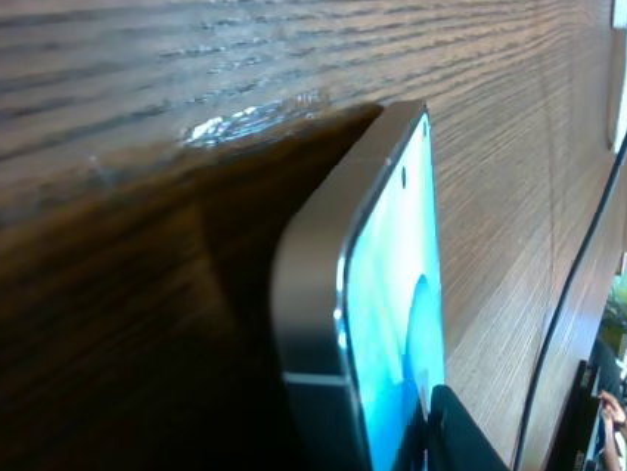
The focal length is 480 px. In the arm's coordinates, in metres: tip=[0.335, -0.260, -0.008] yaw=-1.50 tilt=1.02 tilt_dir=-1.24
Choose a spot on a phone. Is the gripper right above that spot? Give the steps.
Phone: at (356, 269)
Spot straight below the gripper: (338, 396)
Offset right in the image: about -0.033 m, ignoring height (the point only appears right of the landing spot because of the viewpoint)
Offset up in the image: about 0.040 m
Image right, in the arm's axes = (cos(yaw), sin(yaw)) = (cos(-1.50), sin(-1.50)) = (0.071, -0.997)
Image up, in the arm's axes = (-sin(yaw), cos(yaw)) = (0.997, 0.071)
Move = offset right * image right + offset up * image up = -0.033 * (0.071, -0.997) + 0.040 * (0.997, 0.071) = (0.038, 0.036) m
Goal = tip + move = (0.335, -0.260) + (0.038, 0.036) = (0.373, -0.224) m
Distance to move = sqrt(0.038^2 + 0.036^2) = 0.052 m
Lined up (within 0.02 m)? 0.052 >= 0.02, so no
